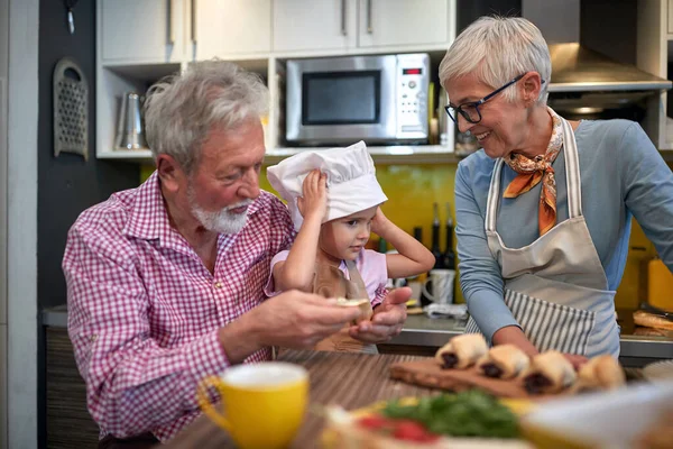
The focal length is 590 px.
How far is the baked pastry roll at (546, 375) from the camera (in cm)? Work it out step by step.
Edge pixels: (523, 377), (576, 377)
Real size ~ 8.3 cm
Apparent size = 576 - 523 = 53 px
Distance = focal length * real size / apparent size = 590 * 8.3 / 53 = 92.4 cm
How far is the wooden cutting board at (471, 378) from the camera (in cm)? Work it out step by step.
Edge pixels: (391, 365), (547, 396)
Real size ~ 26.7 cm
Apparent size = sqrt((547 - 391)**2 + (396 - 365)**2) = 159 px
Distance = focal length * real size / apparent size = 590 * 26.7 / 159 = 99.1 cm
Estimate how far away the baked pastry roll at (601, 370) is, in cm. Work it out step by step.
Edge pixels: (577, 372), (623, 372)
Real size ~ 7.2 cm
Apparent size = 623 - 577 = 46 px
Distance = focal length * real size / apparent size = 590 * 7.2 / 46 = 92.3 cm
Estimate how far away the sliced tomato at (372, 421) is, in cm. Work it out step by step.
Edge pixels: (358, 422), (389, 422)
Real size ~ 3.6 cm
Apparent size = 389 - 358 = 31 px
Distance = focal length * real size / apparent size = 590 * 3.6 / 31 = 68.5 cm
